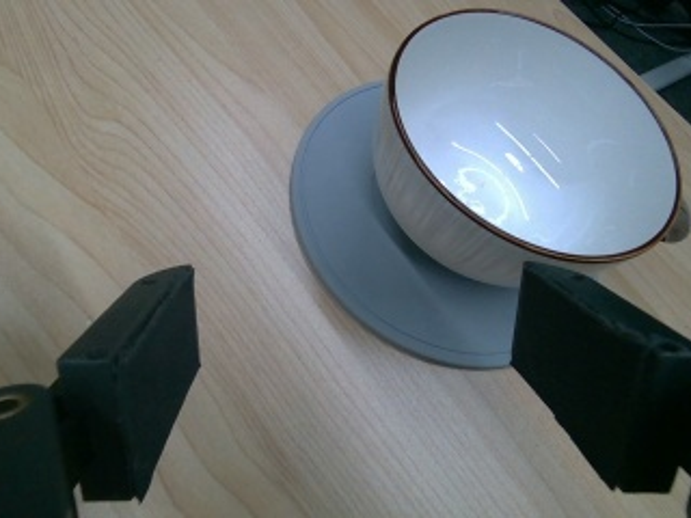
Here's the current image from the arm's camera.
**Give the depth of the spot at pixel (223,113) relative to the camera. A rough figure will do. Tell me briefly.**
225 mm from the camera.

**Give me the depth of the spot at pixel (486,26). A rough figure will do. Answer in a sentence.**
It's roughly 198 mm from the lens.

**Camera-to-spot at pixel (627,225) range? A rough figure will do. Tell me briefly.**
Somewhere near 175 mm.

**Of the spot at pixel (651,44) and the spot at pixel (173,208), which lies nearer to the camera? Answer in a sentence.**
The spot at pixel (173,208) is the nearer one.

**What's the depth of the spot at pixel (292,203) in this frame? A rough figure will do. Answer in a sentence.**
I'd estimate 210 mm.

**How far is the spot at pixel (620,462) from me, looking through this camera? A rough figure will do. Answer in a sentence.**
I'd say 72 mm.

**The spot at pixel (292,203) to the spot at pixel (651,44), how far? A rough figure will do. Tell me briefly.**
About 2138 mm apart.

